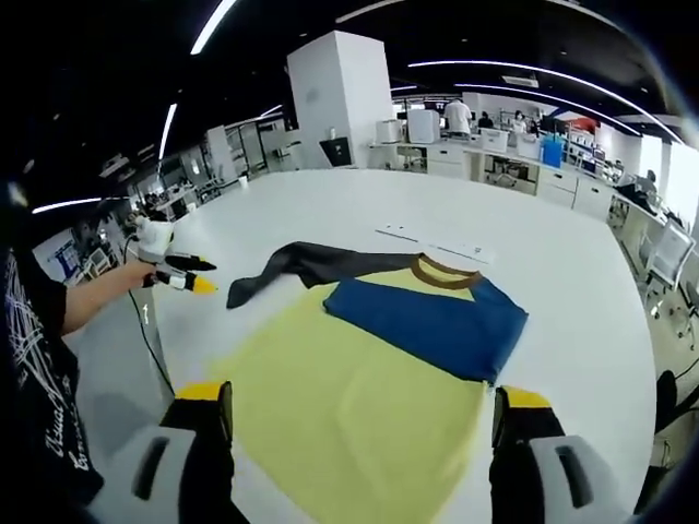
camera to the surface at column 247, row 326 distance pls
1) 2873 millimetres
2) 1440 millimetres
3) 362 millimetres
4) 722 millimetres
3

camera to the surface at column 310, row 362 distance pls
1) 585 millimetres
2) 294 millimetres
2

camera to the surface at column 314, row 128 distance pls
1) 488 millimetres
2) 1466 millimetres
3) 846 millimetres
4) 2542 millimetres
4

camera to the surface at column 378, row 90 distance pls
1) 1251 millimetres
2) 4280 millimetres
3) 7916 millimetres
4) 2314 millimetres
4

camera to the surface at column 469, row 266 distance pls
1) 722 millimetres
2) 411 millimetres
2

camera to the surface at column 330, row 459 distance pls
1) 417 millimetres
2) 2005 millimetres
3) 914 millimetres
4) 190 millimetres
4

